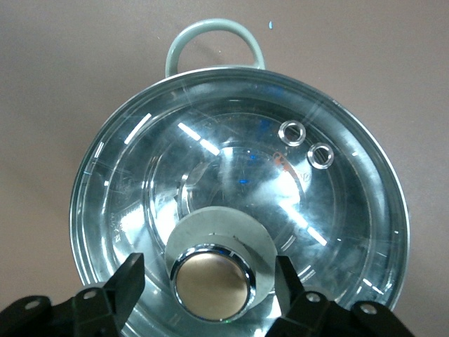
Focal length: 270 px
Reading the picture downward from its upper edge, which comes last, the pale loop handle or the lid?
the lid
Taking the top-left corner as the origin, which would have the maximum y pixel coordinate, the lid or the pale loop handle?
the lid
